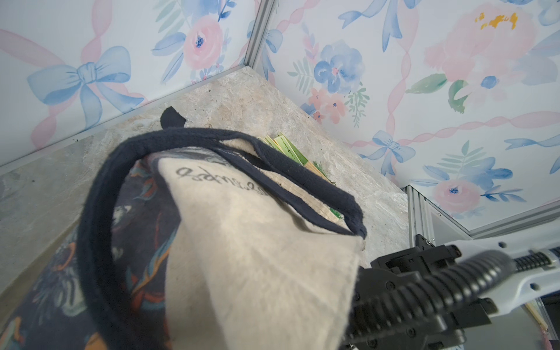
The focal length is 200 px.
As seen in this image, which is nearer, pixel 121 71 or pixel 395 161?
pixel 121 71

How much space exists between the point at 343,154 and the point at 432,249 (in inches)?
17.53

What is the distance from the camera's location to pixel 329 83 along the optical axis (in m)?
0.635

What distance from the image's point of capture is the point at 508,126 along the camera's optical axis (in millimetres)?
512

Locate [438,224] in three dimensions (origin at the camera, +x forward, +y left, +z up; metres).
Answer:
(0.663, -0.551, -0.148)

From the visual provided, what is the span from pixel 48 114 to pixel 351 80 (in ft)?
2.218

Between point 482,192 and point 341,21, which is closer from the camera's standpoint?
point 341,21

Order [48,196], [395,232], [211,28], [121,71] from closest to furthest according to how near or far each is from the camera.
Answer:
[48,196]
[121,71]
[211,28]
[395,232]

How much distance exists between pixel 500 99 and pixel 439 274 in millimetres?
685

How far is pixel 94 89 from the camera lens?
31.9 centimetres

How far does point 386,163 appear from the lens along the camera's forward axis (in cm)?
69.8

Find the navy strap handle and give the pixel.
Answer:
(97, 212)

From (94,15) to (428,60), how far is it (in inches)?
27.22

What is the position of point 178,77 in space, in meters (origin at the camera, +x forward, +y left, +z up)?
(0.463, 0.231, 0.222)

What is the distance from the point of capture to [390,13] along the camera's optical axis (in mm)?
491

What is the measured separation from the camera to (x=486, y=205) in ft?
2.096

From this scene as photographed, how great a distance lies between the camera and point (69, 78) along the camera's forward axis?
28.2 cm

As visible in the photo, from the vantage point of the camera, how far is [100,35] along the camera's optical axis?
0.938ft
